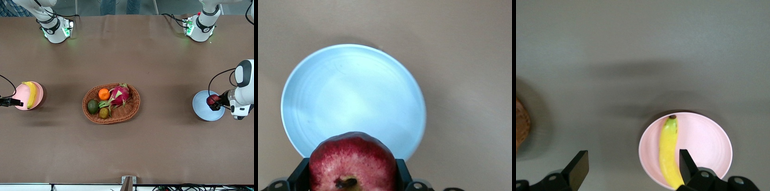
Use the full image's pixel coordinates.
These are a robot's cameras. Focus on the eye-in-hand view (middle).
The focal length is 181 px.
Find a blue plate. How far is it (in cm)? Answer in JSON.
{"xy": [349, 97], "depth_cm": 25.6}
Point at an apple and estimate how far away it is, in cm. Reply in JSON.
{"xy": [352, 171], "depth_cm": 13.2}
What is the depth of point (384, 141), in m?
0.272
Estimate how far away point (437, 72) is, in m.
0.243
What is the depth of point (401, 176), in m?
0.124
